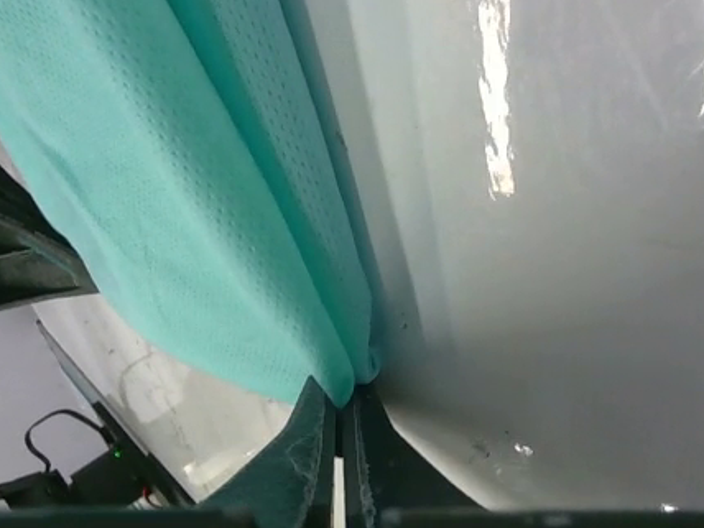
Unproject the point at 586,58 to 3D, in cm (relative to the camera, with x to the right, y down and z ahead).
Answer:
(2.5, -2.2, 6.9)

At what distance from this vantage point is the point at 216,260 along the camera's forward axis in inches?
5.24

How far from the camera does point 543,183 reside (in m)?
0.081

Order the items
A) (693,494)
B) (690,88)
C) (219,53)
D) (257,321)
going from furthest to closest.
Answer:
(257,321)
(219,53)
(693,494)
(690,88)

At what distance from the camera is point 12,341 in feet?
2.857

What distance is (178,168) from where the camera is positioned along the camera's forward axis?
117 mm

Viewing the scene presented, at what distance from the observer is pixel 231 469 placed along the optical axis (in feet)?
1.077

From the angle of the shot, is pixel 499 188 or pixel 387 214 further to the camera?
pixel 387 214

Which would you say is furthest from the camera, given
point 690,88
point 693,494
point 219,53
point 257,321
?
point 257,321

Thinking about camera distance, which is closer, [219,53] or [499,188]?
[499,188]

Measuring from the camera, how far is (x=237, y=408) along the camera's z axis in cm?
25.5

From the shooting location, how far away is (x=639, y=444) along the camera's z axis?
0.090 metres

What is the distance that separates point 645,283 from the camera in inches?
3.00

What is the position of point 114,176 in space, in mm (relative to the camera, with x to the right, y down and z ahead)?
(-56, -20, 151)

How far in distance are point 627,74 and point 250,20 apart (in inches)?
2.49

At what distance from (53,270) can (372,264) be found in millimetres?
209

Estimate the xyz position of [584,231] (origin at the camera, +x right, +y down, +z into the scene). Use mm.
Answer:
(29, -4, 80)

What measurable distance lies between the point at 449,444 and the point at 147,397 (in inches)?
13.30

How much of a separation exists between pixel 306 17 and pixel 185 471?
0.428 m

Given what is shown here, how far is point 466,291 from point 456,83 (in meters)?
0.034

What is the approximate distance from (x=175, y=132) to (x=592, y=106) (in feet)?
0.237

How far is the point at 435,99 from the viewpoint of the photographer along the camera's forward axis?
8.9 cm

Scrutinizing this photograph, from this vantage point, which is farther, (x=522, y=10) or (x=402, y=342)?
(x=402, y=342)
